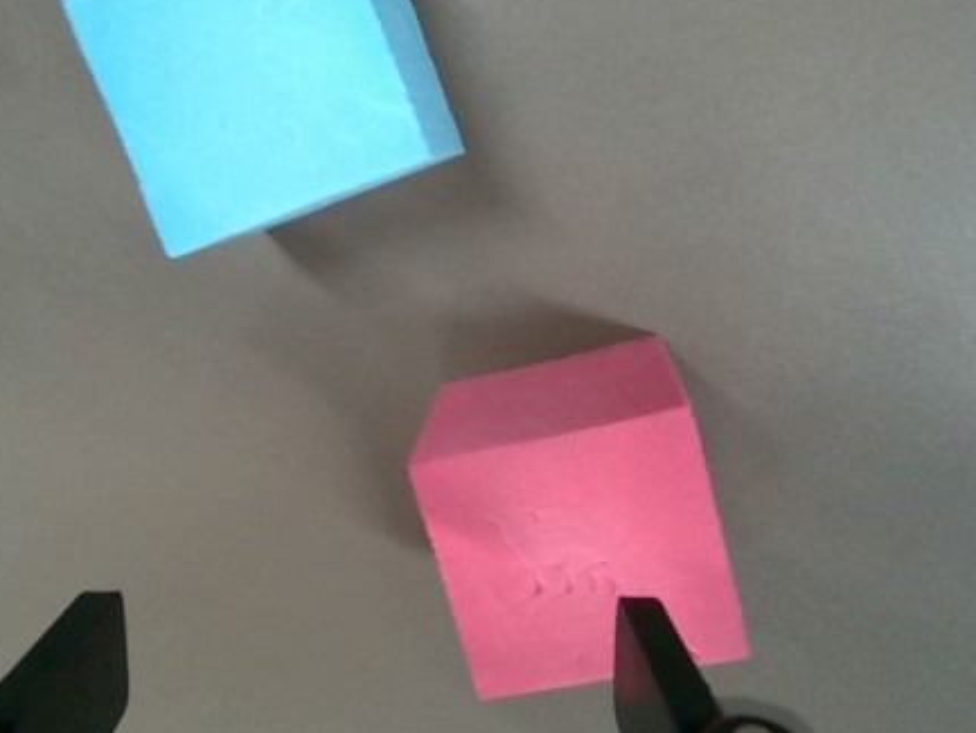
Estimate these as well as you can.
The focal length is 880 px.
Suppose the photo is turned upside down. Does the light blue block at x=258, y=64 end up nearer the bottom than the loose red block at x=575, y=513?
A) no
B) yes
B)
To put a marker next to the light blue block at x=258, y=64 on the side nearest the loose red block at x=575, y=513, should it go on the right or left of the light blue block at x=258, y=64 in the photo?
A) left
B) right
B)
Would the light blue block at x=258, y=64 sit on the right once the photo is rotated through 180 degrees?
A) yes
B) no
A)
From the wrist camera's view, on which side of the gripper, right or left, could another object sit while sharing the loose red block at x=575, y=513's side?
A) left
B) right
B)
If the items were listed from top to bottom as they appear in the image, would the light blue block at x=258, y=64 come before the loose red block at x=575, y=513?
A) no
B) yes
B)
